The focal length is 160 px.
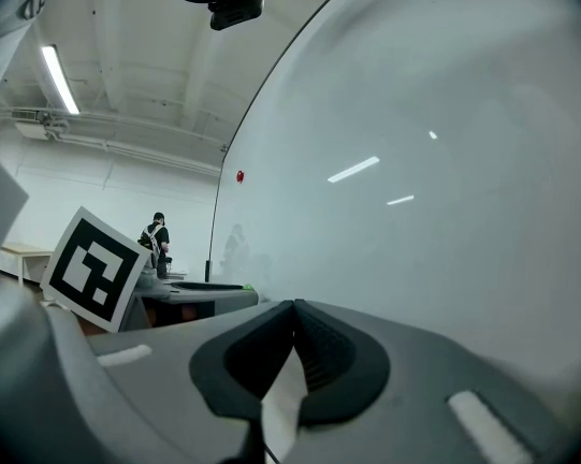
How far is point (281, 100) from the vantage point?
23.8 centimetres

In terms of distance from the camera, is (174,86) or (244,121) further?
(174,86)

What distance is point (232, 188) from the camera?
18.34 inches

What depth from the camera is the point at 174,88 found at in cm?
170.2

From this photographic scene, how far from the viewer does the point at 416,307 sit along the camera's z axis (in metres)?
0.070

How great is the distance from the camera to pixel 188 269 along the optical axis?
2764 millimetres

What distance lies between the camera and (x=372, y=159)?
0.098 metres

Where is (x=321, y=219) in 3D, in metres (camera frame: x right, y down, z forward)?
(0.027, -0.011, 0.138)

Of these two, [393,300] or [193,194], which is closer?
[393,300]

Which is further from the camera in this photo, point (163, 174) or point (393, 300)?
point (163, 174)

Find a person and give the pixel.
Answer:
[154,237]

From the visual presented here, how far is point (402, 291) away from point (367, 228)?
0.044 m

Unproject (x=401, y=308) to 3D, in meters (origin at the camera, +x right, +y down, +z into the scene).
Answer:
(0.062, 0.044, 0.077)

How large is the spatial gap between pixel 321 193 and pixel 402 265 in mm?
88

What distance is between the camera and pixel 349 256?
0.364ft

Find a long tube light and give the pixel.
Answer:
[58,78]

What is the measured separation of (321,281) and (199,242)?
333.9 centimetres

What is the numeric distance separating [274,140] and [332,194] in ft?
0.573

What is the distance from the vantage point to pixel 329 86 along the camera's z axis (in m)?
0.137
